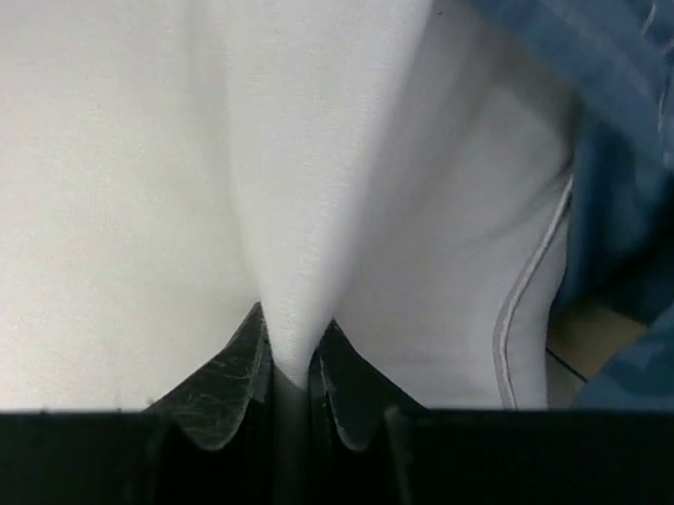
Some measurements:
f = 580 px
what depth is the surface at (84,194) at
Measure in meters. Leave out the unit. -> 0.169
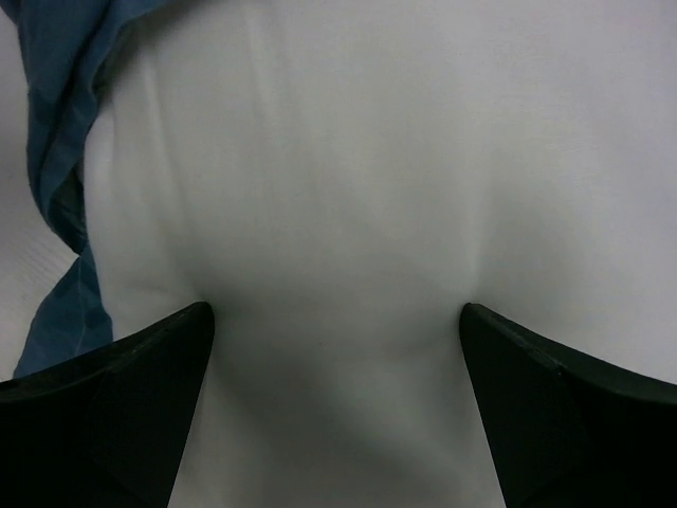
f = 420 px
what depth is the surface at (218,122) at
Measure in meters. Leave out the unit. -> 0.138
